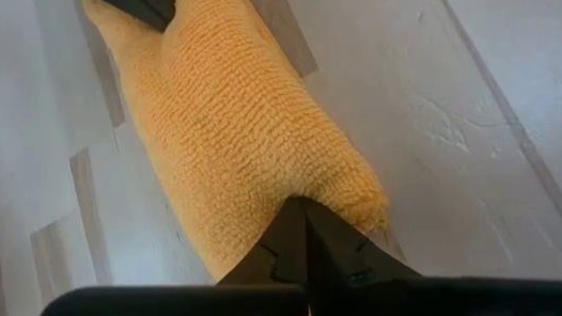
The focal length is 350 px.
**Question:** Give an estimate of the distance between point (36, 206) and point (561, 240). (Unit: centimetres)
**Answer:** 21.2 centimetres

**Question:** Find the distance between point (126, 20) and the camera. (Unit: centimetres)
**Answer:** 13.0 centimetres

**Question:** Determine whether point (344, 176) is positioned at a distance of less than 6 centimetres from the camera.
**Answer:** No

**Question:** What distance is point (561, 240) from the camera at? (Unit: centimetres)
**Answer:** 9.4 centimetres

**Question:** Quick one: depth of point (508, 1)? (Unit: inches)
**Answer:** 4.0 inches

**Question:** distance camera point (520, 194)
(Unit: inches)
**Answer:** 3.8 inches

